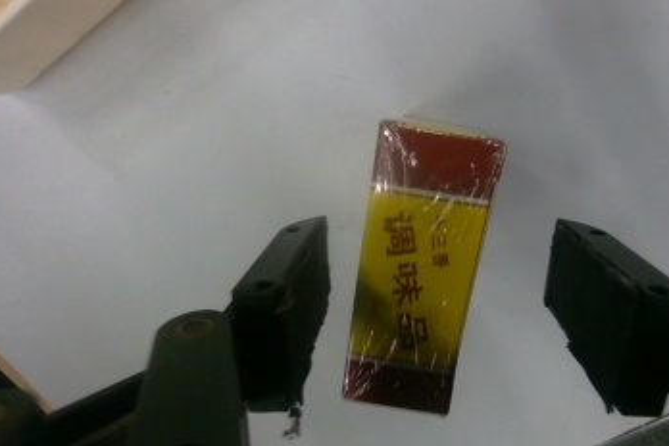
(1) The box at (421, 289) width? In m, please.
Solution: ~0.023 meters
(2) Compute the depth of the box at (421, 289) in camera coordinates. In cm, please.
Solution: ~8.4 centimeters
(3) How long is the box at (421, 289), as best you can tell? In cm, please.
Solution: ~6.0 centimeters
